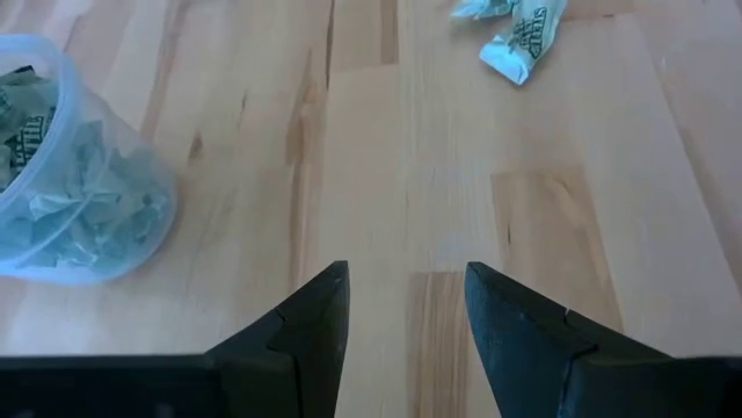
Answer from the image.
Looking at the wrist camera feed, what's the up/down separation between the translucent bin at column 88, row 204 and the gripper's pointing line? Answer in a sentence. The translucent bin at column 88, row 204 is 0.005 m up.
Should the hand be moved left or right to match up with the translucent bin at column 88, row 204? Tell me briefly. Left, no doubt.
depth of the translucent bin at column 88, row 204
Answer in a sentence. Its depth is about 0.155 m.
